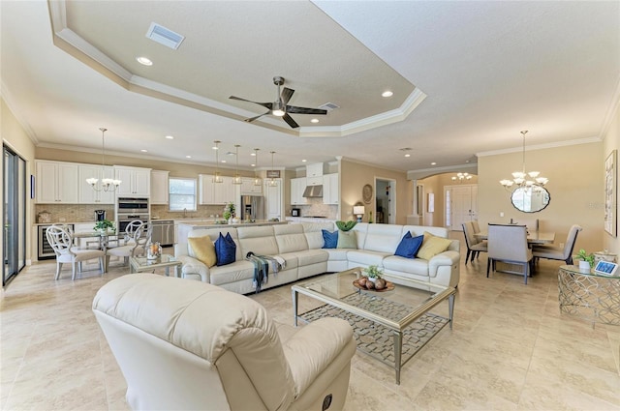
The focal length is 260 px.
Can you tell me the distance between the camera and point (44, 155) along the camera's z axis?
6301 millimetres

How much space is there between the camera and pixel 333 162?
8383 millimetres

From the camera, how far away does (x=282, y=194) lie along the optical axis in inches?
381

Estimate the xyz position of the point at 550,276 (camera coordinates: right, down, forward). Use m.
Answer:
(4.38, 1.29, 4.81)

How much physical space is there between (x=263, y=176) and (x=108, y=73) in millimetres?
7122

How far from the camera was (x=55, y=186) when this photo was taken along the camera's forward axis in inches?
247

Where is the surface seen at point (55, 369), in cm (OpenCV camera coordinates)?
(-203, 132, 211)

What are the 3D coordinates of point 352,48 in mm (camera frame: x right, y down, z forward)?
(429, -1596, 2689)

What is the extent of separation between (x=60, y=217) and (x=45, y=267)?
1.86 metres

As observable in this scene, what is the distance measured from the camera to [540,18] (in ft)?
6.58

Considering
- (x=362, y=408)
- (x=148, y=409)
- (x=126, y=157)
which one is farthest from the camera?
(x=126, y=157)

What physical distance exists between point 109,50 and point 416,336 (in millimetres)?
4255

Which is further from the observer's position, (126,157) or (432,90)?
(126,157)

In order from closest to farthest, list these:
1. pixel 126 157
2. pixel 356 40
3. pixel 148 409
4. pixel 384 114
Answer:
pixel 148 409 < pixel 356 40 < pixel 384 114 < pixel 126 157

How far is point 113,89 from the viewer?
3270 millimetres

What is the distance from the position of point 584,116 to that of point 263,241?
18.2ft

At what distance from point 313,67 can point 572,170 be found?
6397 mm

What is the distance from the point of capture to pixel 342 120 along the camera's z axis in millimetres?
5000

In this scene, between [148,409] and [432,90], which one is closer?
[148,409]

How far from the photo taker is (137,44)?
2.64 meters

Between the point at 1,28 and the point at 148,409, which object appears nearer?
the point at 148,409

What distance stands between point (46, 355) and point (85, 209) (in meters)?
6.02

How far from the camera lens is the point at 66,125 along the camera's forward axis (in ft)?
16.0
